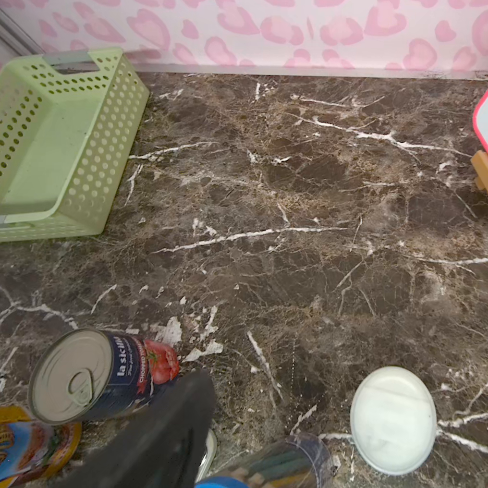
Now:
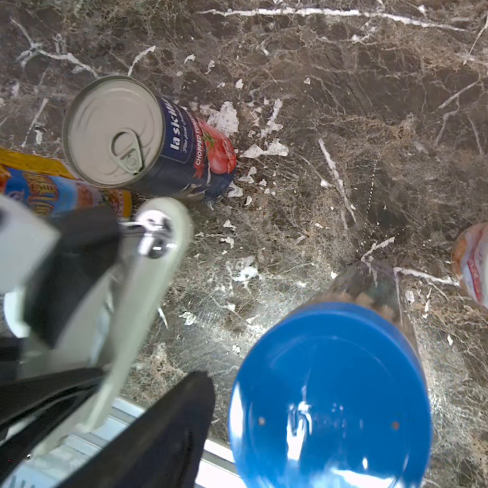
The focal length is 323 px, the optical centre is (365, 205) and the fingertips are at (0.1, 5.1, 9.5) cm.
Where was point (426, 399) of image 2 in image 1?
out of view
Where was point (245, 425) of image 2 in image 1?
out of view
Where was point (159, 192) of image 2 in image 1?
[107, 414]
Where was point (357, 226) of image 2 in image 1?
[284, 403]
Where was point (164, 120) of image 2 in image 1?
[113, 354]
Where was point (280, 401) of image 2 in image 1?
out of view
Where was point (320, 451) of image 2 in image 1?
out of view
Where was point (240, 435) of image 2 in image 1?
out of view
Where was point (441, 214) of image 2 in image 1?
[352, 374]
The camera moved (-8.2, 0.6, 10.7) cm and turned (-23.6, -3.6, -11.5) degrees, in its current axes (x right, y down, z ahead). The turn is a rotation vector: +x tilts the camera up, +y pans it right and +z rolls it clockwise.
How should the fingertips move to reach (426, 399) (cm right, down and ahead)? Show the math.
Match in image 1: out of view, so can't triangulate
Depth ≈ 10.6 cm
Right of the camera ≈ 2.0 cm
Down from the camera ≈ 5.9 cm
Offset = (right, down, depth) - fingertips = (2.0, 5.9, 10.6) - (0.1, 5.1, 9.5) = (1.9, 0.8, 1.1) cm
Between the fingers? maybe
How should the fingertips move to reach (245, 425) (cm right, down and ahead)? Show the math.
Match in image 1: out of view, so can't triangulate
Depth ≈ 11.0 cm
Right of the camera ≈ -4.1 cm
Down from the camera ≈ 7.0 cm
Offset = (right, down, depth) - fingertips = (-4.1, 7.0, 11.0) - (0.1, 5.1, 9.5) = (-4.2, 1.9, 1.5) cm
Between the fingers? no
